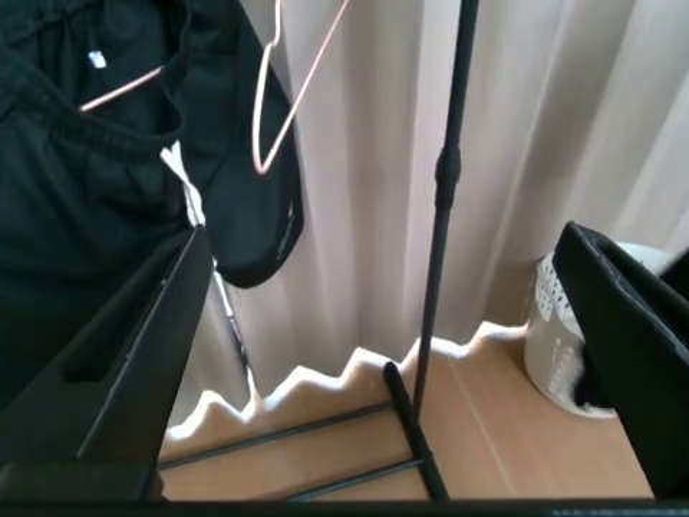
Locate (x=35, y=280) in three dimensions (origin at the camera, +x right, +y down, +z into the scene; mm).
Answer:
(-278, 20, 423)

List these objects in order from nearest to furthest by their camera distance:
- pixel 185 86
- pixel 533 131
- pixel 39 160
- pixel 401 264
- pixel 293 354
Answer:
pixel 39 160 < pixel 185 86 < pixel 533 131 < pixel 401 264 < pixel 293 354

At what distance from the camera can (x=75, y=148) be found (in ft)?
1.33

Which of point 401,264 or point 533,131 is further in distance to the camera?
point 401,264

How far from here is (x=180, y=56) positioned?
0.49 m

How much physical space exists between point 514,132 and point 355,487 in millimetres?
880

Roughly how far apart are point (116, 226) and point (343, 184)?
514mm

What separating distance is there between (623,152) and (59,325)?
1.10 meters

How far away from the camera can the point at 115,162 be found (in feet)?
1.40

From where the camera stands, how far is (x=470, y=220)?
1.06 m

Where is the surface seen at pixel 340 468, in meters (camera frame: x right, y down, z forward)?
(-0.010, 0.523, 1.165)

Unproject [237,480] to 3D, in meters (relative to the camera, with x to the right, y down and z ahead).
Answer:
(-0.263, 0.545, 1.153)

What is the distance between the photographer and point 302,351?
4.125ft

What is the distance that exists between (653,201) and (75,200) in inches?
50.09

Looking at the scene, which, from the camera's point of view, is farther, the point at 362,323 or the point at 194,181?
the point at 362,323

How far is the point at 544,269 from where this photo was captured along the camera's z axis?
1.15m

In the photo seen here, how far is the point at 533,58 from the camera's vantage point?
2.571 ft

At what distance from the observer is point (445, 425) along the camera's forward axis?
1.24 meters

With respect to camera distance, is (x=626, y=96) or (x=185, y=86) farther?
(x=626, y=96)

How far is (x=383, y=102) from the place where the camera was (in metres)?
0.79

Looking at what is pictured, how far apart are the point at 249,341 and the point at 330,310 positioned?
0.20 metres

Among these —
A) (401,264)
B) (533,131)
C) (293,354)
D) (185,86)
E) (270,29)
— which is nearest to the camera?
(185,86)

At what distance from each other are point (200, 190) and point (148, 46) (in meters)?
0.17
